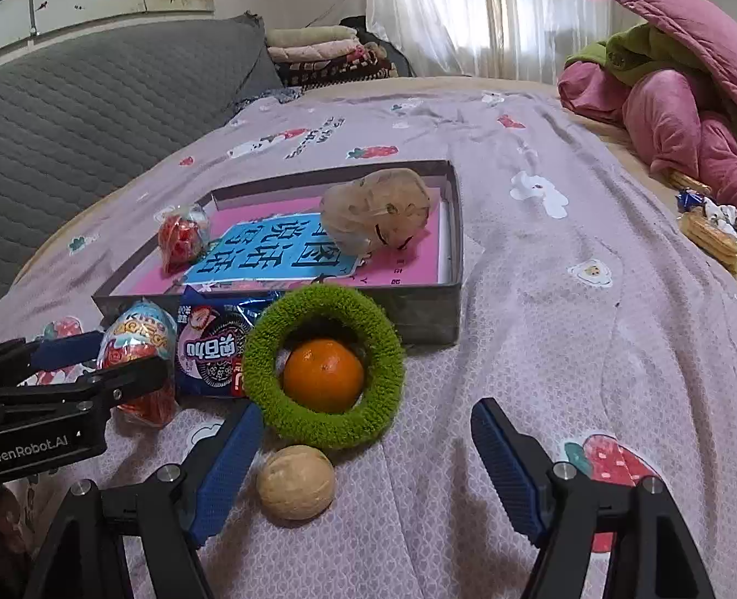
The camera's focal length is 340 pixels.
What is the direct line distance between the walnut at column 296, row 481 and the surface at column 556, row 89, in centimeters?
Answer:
153.9
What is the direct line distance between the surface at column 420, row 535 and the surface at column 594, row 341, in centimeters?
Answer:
14.3
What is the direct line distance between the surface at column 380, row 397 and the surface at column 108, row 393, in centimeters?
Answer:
12.3
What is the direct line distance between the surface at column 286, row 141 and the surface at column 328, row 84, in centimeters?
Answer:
144.4
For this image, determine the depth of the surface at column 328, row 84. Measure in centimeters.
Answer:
167.1
